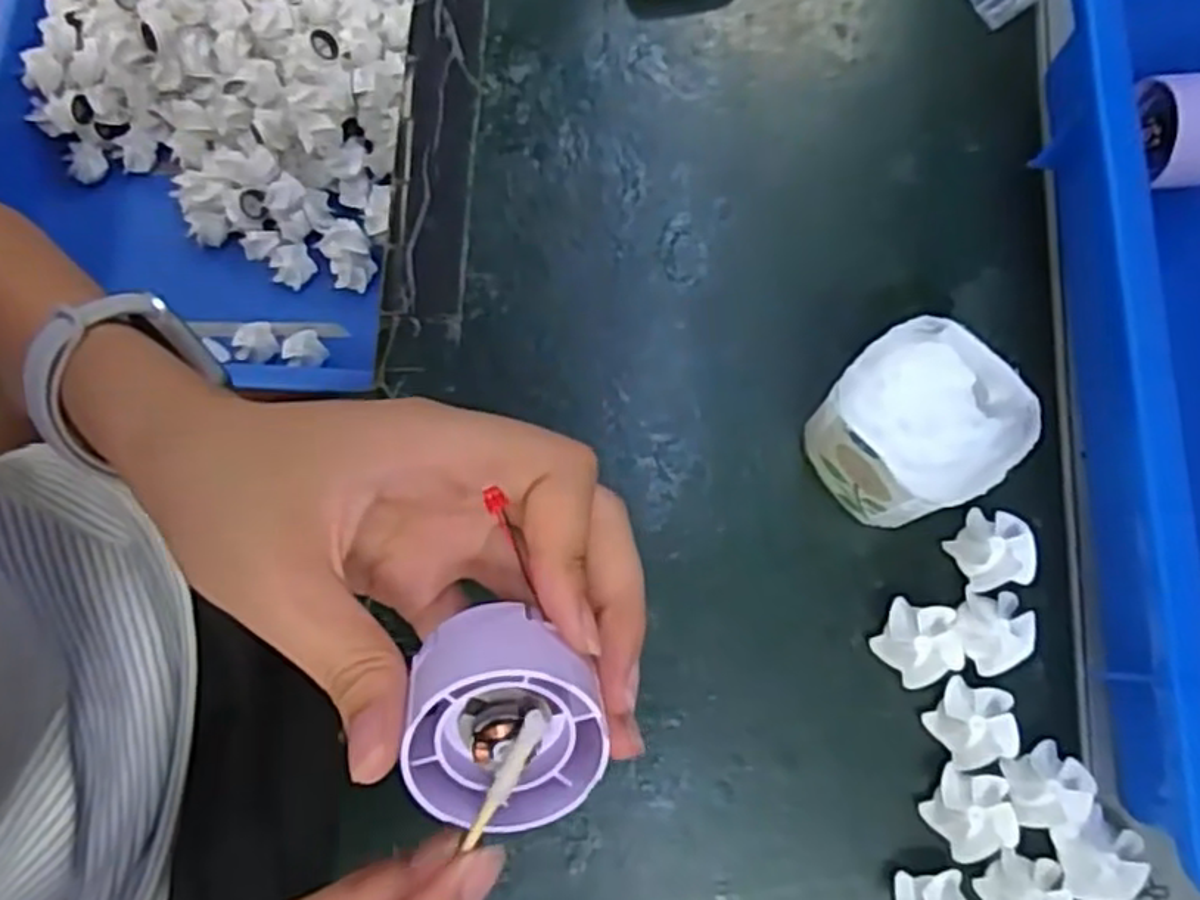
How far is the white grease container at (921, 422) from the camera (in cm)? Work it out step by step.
Edge pixels: (841, 506), (996, 353)
True size ≈ 8.8 cm
Size in the image = √((996 − 841)² + (506 − 353)²) = 218 px
Focal length ≈ 890 px
Depth = focal length × true size ÷ size in the image = 890 × 8.8 ÷ 218 = 35.9 cm
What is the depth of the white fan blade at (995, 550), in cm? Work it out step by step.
Edge pixels: (942, 548), (1036, 548)
True size ≈ 3.9 cm
Size in the image = 1036 − 942 = 94 px
Depth = focal length × true size ÷ size in the image = 890 × 3.9 ÷ 94 = 36.9 cm
